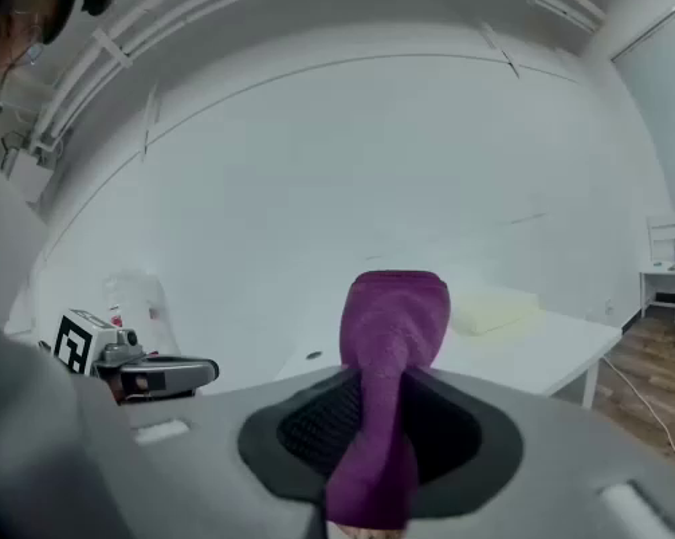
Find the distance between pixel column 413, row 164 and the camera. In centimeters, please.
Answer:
82.2 centimeters
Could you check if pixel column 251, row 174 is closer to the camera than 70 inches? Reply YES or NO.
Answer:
YES
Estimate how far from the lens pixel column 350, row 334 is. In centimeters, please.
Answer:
12.3 centimeters
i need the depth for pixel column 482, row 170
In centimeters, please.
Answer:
77.7 centimeters
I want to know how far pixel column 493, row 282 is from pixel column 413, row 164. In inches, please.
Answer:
26.5 inches
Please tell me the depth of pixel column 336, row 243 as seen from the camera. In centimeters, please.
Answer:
86.6 centimeters
